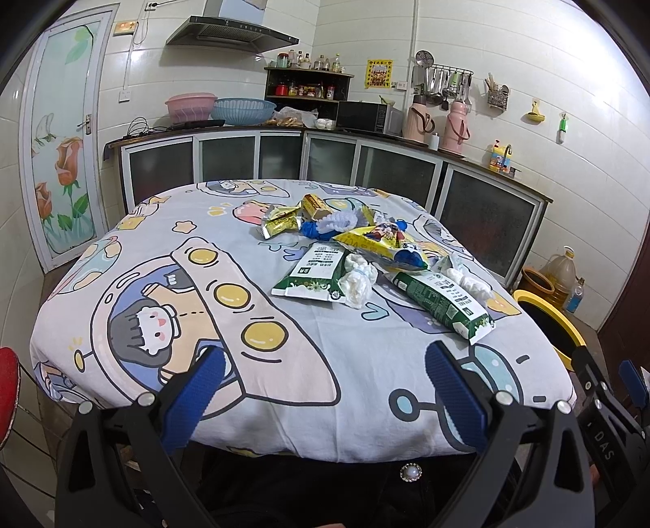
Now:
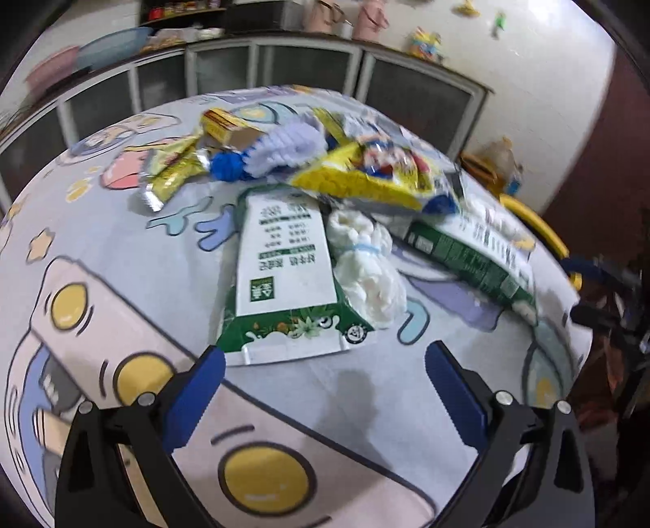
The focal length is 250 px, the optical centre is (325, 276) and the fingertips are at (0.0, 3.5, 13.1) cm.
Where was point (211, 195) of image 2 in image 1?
[298, 241]
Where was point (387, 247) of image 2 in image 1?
[372, 276]
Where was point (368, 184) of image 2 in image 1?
[365, 241]
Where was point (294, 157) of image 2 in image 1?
[339, 227]
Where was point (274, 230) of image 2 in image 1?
[319, 254]
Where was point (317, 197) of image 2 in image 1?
[345, 247]
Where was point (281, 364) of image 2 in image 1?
[300, 300]
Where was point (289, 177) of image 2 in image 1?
[334, 235]
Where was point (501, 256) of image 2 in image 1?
[453, 296]
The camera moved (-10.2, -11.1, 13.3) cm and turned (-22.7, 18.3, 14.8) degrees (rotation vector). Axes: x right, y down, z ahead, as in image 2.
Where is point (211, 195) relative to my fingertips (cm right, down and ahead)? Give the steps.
Same point in image 1: (298, 241)
Lens distortion: too large to triangulate
Depth by eye ≈ 21.3 cm
Right of the camera ≈ -10.9 cm
Down from the camera ≈ -7.8 cm
Offset = (right, down, depth) - fingertips = (-10.9, -7.8, 21.3) - (0.0, 3.5, 13.1) = (-10.9, -11.3, 8.2) cm
Is that point where the fingertips would close? no
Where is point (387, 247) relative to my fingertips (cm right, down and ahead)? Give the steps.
Same point in image 1: (372, 276)
Lens distortion: small
Corrected for the turn = (372, 276) rotated by (22.7, -18.3, -14.8) degrees = (276, 170)
Disparity in x = 276 - 387 = -111 px
Pixels from centre = 276 - 325 = -49 px
Depth = (focal length * move right - pixels from centre * move ahead) / disparity = (250 * (-10.2) - (-49) * 13.3) / (-111) = (-2550 - (-651.7)) / (-111) = -1898.3 / (-111) = 17.1 cm
Right of the camera ≈ 4.4 cm
Down from the camera ≈ -2.0 cm
Offset = (right, down, depth) - fingertips = (4.4, -2.0, 17.1) - (0.0, 3.5, 13.1) = (4.4, -5.5, 4.0) cm
Is that point where the fingertips would close? no
